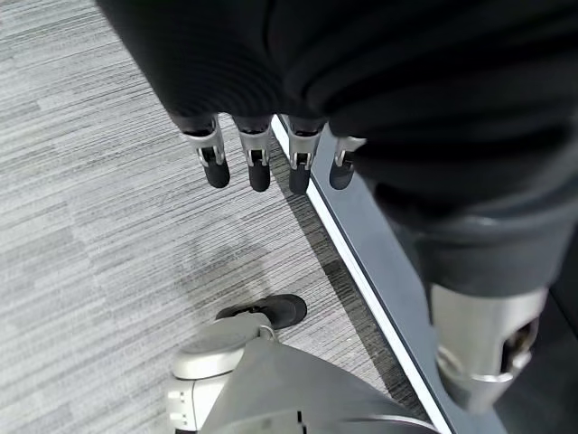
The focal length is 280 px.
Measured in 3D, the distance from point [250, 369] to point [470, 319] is 13.5 centimetres.
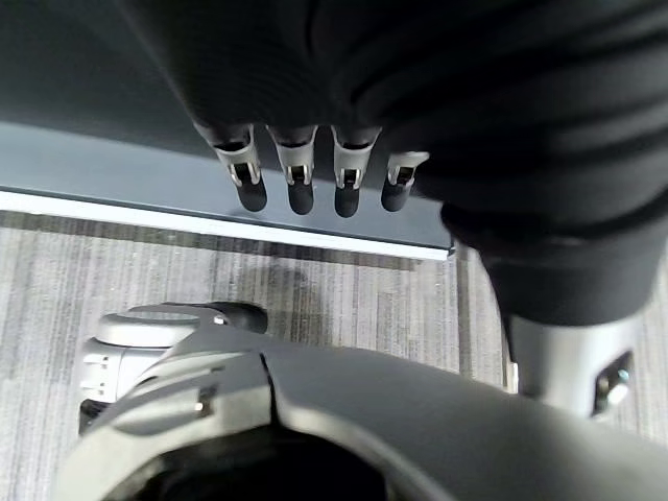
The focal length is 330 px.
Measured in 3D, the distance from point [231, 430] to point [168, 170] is 42.7 centimetres.
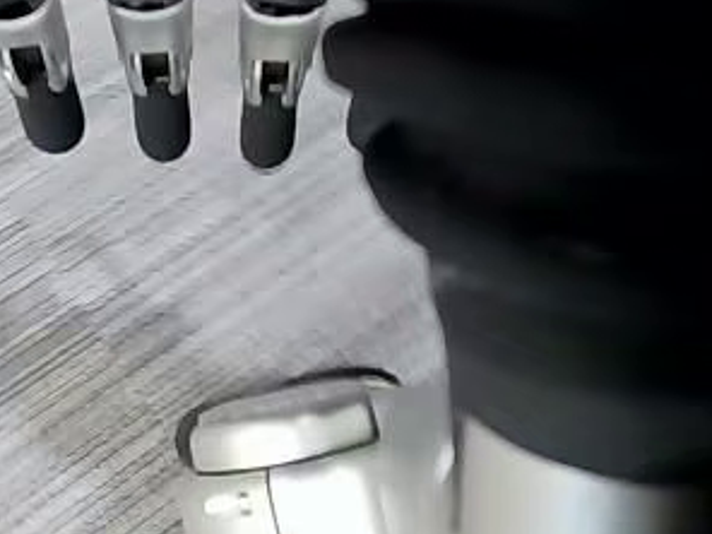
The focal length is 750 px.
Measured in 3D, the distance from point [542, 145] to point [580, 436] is 3.3 centimetres.
